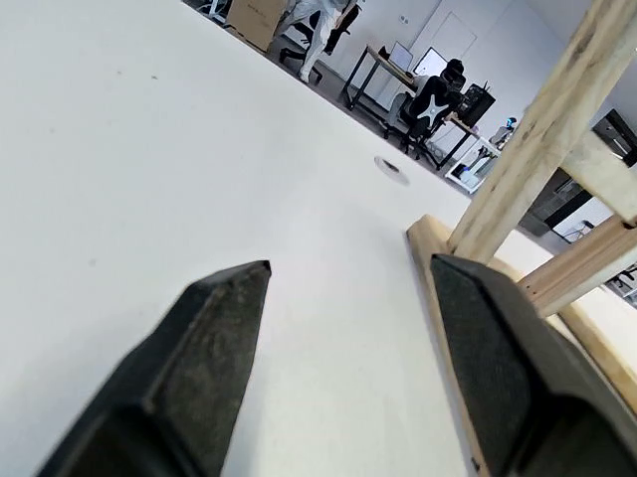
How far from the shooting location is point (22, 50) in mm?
163

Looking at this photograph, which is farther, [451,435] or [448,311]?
[451,435]

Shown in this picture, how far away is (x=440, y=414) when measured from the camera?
156mm

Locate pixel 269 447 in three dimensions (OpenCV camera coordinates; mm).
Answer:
(-23, 65, 101)

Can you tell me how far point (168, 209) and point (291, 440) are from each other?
0.119 m

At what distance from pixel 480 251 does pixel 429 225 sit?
0.067 meters

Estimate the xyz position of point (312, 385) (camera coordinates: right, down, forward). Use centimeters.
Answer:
(-1.0, 5.5, 12.6)

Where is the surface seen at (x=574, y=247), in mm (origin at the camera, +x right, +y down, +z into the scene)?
(200, -5, 255)

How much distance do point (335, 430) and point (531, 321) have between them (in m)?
0.089

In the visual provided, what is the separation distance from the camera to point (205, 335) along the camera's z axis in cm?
6.1

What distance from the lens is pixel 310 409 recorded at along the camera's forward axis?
0.386 feet

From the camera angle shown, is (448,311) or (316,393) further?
(316,393)

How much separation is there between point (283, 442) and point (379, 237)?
0.188m

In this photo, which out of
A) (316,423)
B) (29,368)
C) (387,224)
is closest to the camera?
(29,368)

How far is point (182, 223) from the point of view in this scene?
0.148 meters

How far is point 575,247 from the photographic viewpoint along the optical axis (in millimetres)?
254

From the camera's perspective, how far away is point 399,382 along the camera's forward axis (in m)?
0.156

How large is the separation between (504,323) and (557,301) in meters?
0.253

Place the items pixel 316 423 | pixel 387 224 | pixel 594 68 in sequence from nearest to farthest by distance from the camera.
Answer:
pixel 316 423, pixel 594 68, pixel 387 224

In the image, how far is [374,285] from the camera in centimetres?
20.6

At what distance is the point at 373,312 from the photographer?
18.5 cm

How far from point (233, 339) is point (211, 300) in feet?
0.047

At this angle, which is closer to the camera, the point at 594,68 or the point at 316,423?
the point at 316,423
